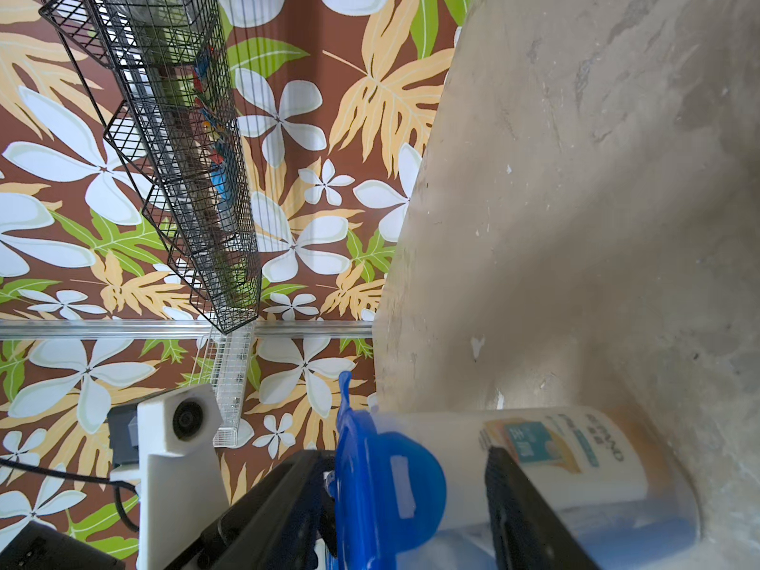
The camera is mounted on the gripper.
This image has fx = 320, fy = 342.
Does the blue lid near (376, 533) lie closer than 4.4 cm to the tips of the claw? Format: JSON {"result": true}
